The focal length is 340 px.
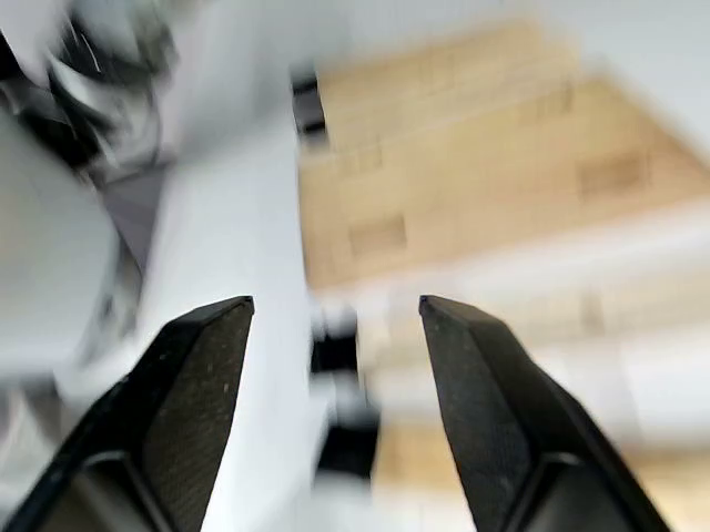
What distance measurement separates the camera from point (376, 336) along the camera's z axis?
209 mm

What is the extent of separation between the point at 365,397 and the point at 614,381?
0.404 ft

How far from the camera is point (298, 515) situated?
17.2cm

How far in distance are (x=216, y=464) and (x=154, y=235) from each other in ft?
0.989

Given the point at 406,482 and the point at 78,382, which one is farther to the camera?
the point at 78,382

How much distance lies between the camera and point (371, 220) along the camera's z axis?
226mm

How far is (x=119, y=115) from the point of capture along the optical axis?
0.238 metres

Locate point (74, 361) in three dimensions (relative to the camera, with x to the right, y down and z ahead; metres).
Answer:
(-0.170, 0.048, 0.211)

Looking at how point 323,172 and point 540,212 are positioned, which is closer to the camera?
point 540,212

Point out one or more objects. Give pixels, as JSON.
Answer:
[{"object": "blurred seat board", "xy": [498, 198]}]

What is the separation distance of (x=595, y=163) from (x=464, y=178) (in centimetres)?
7.3

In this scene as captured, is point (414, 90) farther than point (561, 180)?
Yes

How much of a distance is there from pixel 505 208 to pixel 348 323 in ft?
0.388

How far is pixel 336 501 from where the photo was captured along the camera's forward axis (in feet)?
0.559

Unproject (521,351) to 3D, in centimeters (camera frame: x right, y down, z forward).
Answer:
(3.4, 1.3, 6.5)

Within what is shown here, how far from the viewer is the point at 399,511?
0.161 m

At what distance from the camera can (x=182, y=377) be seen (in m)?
0.062

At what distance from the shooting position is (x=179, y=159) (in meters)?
0.378
